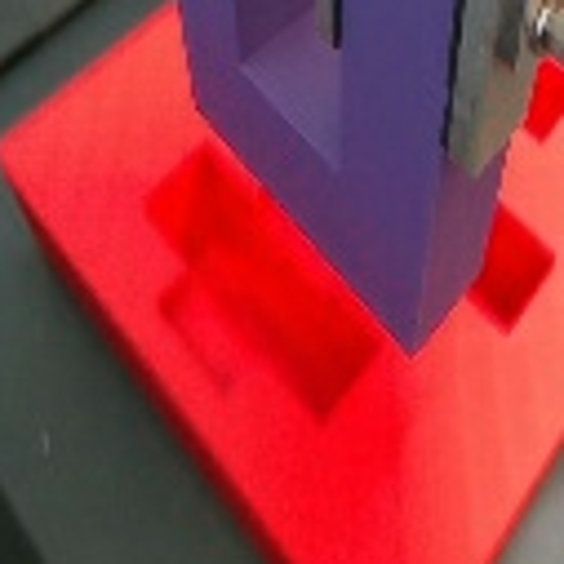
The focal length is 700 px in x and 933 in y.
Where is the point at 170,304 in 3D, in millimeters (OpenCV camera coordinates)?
(-42, 6, 281)

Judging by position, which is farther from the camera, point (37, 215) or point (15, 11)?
point (15, 11)

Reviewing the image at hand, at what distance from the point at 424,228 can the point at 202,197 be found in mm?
179

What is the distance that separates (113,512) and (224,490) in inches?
2.09

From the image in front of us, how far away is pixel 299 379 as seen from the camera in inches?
11.93

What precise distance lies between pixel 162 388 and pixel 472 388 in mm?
113

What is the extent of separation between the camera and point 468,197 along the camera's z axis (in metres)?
0.158

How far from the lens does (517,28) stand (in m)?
0.111

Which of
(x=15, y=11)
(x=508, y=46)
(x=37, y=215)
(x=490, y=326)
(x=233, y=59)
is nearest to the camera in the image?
(x=508, y=46)

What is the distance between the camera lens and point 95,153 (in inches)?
11.91

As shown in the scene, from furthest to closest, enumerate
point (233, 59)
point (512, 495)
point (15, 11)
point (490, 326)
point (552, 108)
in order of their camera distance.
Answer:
1. point (15, 11)
2. point (552, 108)
3. point (490, 326)
4. point (512, 495)
5. point (233, 59)

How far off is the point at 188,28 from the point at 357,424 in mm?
115

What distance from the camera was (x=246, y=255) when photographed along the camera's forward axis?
1.056ft

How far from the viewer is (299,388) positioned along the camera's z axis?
0.299 m

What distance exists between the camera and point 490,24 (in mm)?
107

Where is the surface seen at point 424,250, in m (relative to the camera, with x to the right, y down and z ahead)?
(0.032, -0.005, 0.156)

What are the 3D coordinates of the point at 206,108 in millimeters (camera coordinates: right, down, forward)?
(-23, -41, 222)

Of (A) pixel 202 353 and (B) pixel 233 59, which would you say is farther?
(A) pixel 202 353

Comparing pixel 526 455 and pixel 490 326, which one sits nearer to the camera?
pixel 526 455

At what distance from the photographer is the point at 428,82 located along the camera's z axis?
128 mm

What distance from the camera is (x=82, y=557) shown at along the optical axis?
291mm

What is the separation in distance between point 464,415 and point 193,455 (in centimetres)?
11.2

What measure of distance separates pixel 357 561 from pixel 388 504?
0.68 inches
